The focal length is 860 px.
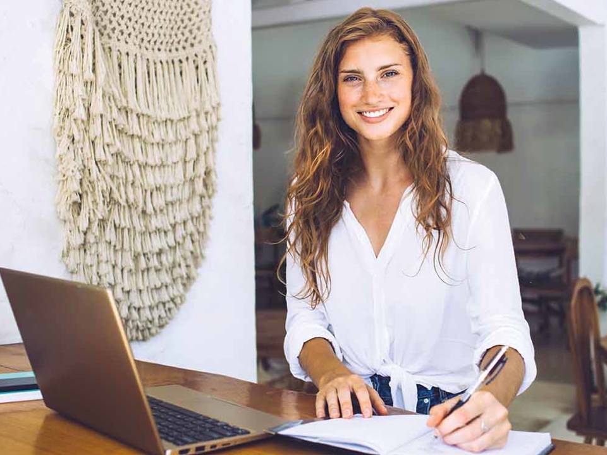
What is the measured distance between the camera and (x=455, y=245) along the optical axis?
1593mm

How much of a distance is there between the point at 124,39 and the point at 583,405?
2.10 meters

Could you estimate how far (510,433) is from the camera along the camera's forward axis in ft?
3.96

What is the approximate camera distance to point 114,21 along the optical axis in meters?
2.00

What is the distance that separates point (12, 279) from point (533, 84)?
8.94 meters

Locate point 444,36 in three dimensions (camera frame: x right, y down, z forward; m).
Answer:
(1.46, -1.98, 8.92)

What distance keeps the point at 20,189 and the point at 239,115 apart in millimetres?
708

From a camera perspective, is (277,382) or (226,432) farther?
(277,382)

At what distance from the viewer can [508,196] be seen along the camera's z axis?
32.7 ft

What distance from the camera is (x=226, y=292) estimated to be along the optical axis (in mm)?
2370

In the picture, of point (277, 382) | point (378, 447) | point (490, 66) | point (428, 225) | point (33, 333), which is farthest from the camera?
point (490, 66)

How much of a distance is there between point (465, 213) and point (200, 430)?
26.4 inches

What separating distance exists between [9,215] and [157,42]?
0.57m

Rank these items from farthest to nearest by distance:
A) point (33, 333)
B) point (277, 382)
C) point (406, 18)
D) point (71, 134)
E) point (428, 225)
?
point (406, 18) > point (277, 382) > point (71, 134) > point (428, 225) > point (33, 333)

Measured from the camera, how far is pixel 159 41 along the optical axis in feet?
6.93

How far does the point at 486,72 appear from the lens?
30.8 feet

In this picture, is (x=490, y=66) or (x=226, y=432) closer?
(x=226, y=432)

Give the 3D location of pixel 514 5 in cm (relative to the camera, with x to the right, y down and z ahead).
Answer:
(167, -176, 681)

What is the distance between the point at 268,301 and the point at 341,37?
666 cm

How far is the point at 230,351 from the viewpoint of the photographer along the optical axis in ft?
7.88

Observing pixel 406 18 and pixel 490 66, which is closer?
pixel 406 18

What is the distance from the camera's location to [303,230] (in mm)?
1740

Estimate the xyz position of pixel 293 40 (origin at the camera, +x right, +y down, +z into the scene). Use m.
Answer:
(-0.10, -1.95, 9.00)
